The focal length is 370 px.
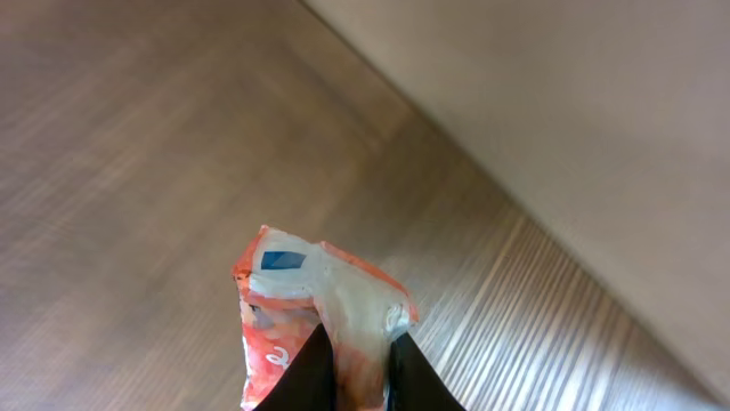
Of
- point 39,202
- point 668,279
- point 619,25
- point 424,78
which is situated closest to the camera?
point 619,25

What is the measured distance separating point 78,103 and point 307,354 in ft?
0.701

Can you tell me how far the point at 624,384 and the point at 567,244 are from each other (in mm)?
125

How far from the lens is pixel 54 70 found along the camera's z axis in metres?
0.202

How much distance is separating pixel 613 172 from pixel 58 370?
1.085 feet

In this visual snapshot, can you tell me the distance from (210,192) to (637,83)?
0.779 feet

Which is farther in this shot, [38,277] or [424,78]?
[424,78]

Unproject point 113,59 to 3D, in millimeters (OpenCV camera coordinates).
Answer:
(-144, -84, 213)

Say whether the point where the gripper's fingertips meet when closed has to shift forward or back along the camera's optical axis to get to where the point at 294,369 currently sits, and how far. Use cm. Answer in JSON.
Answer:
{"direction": "back", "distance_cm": 2.7}

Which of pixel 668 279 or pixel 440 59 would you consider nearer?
pixel 440 59

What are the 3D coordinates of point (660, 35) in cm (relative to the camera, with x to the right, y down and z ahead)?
(13.5, -7.6, 16.5)

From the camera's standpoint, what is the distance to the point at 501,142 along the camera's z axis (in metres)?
0.265

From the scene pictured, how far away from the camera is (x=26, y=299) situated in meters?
0.183

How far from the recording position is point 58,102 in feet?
0.657

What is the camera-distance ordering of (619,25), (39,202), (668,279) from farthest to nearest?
(668,279), (39,202), (619,25)

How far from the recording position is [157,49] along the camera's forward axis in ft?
0.727

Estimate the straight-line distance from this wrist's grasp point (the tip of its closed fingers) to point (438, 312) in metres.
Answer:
0.175

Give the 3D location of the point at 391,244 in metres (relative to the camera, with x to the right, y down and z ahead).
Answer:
(0.021, 0.027, 0.252)

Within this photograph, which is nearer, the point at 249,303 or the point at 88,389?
the point at 249,303

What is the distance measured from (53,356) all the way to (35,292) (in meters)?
0.033

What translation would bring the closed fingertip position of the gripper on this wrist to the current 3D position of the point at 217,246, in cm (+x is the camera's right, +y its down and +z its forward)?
(-8.4, -1.1, 12.1)

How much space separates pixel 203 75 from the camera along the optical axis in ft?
0.749

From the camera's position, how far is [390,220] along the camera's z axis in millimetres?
255

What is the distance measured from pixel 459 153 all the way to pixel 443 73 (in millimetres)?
65

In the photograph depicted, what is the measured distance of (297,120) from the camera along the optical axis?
244 millimetres

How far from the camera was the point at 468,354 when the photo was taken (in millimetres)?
260

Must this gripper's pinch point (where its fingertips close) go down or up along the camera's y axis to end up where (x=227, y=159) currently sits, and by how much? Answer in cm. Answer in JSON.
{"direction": "up", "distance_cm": 6.2}
